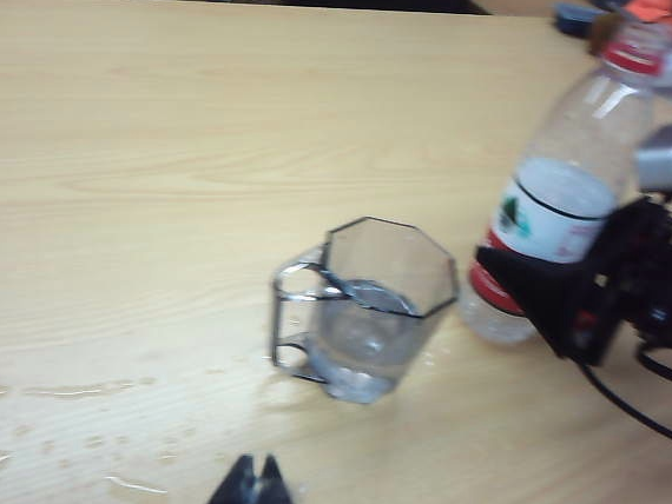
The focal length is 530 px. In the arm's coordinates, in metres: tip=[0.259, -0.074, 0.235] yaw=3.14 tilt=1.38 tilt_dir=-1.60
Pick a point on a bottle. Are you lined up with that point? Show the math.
Bottle: pixel (571, 179)
Going straight down, the gripper lands: below the image
Gap right in the image ~ 0.177 m
Gap up in the image ~ 0.240 m
Image right, in the arm's axes = (cos(yaw), sin(yaw)) = (cos(3.14), sin(3.14)) = (-1.000, 0.002)
Image up, in the arm's axes = (-sin(yaw), cos(yaw)) = (-0.002, -1.000)
Move = gap right * image right + gap up * image up = 0.177 * (-1.000, 0.002) + 0.240 * (-0.002, -1.000) = (-0.177, -0.240) m
New position = tip + move = (0.259, -0.074) + (-0.177, -0.240) = (0.082, -0.314) m
Distance to move = sqrt((-0.177)**2 + (-0.240)**2) = 0.298 m
Lined up (within 0.02 m)? 0.298 >= 0.02, so no
